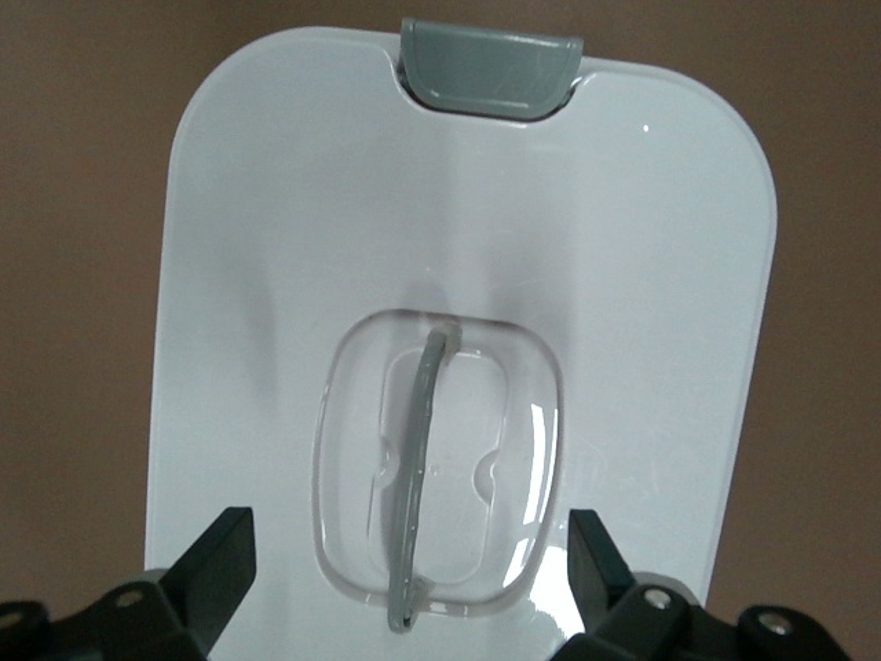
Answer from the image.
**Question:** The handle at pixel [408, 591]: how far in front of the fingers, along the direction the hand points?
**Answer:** Something like 4.8 centimetres.

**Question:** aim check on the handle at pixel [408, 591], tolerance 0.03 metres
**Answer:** Nope.

